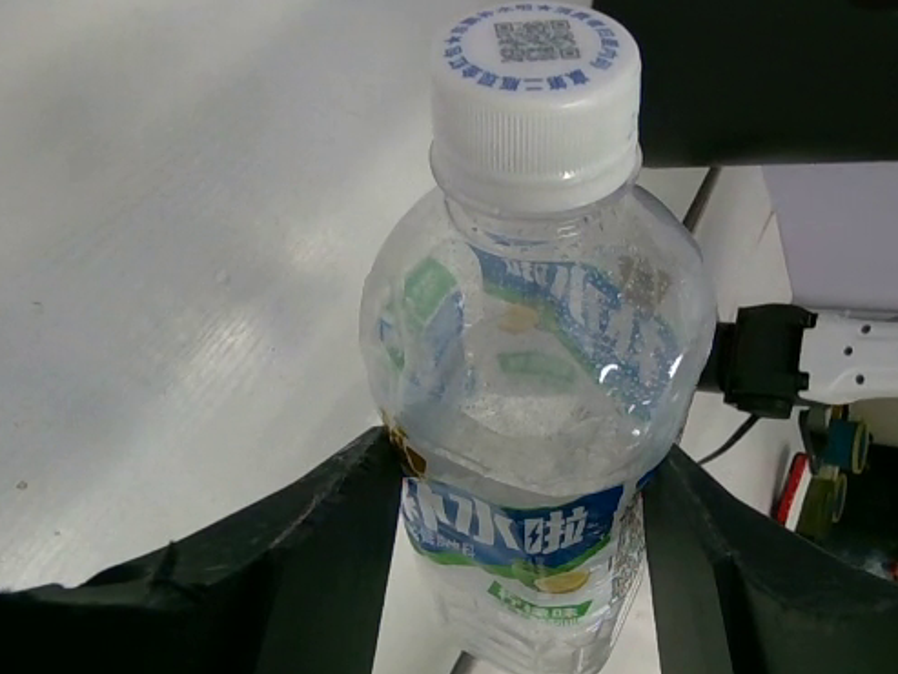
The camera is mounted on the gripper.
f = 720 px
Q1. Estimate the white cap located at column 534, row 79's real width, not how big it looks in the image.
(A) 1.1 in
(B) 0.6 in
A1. (A) 1.1 in

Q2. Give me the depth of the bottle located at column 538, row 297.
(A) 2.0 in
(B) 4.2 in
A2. (B) 4.2 in

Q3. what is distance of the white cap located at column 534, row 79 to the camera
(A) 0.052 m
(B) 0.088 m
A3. (B) 0.088 m

